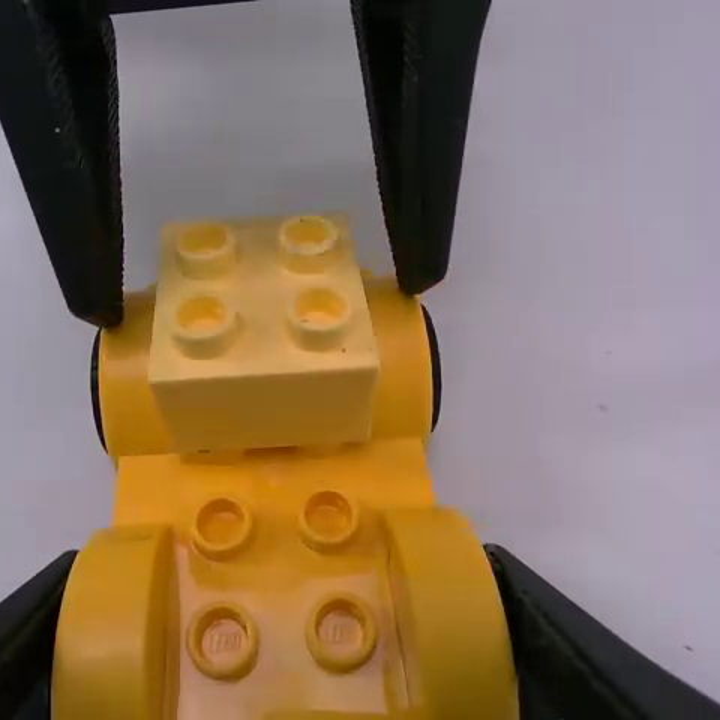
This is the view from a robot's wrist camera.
How far left or right should I steer the arm to line up with the pale brick near (264,338), in inches?
0.1 left
How much more must the gripper move forward for its fingers to be level with the pale brick near (264,338), in inches? Leave out the unit.
0.4
